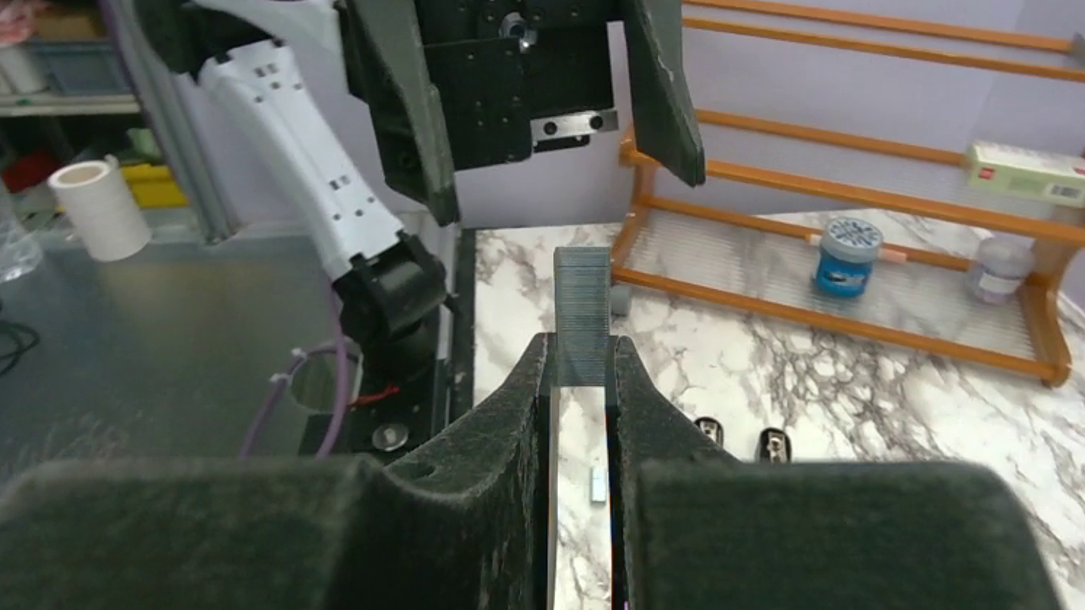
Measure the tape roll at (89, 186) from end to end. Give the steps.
Actual size ≈ 11.8 cm
Edges: (77, 162), (125, 257)
Apparent size = √((125 − 77)² + (257 − 162)²) = 106 px
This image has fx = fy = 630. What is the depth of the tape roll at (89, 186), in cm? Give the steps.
Depth = focal length × actual size / apparent size = 630 × 11.8 / 106 = 70.1 cm
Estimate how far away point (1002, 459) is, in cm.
57.2
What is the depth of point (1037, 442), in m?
0.59
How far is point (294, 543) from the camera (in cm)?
3.1
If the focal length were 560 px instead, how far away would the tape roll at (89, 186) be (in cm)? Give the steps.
Depth = focal length × actual size / apparent size = 560 × 11.8 / 106 = 62.3 cm
